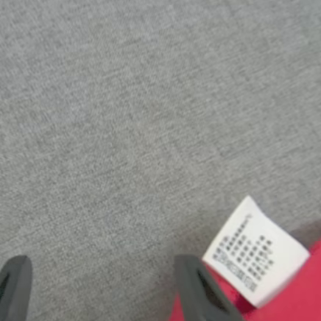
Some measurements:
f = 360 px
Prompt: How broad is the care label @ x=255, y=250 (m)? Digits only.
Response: 0.028

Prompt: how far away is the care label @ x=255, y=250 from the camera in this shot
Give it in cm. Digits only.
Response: 11.3

